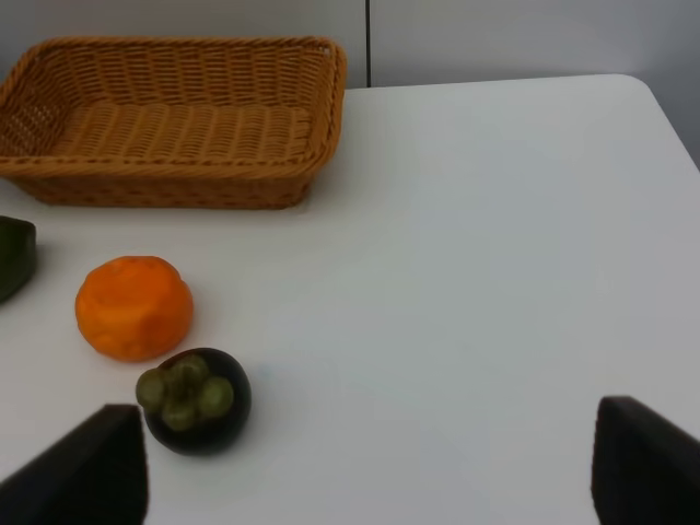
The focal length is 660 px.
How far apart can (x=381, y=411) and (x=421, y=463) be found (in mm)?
42

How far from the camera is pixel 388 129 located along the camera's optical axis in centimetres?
62.5

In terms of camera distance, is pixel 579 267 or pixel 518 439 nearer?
pixel 518 439

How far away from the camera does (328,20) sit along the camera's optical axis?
661mm

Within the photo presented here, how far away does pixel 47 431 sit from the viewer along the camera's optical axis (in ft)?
1.380

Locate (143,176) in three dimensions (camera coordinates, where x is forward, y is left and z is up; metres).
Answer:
(0.488, 0.150, 0.067)

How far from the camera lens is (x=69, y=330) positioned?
1.564 feet

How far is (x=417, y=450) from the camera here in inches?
15.72

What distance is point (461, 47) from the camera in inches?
26.64

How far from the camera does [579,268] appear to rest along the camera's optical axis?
0.492 meters

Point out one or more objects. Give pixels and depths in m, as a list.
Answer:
- mangosteen (195, 399): 0.376 m
- tan basket (176, 121): 0.650 m

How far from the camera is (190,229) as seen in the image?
54.4 cm

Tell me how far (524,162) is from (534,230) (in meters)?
0.086

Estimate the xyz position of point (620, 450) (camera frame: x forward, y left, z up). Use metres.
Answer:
(0.115, -0.047, -0.032)

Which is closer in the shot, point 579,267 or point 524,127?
point 579,267

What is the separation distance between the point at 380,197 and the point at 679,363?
0.258 metres

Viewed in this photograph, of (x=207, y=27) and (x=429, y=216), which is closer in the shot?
(x=429, y=216)

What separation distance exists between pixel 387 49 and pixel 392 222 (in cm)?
23.8
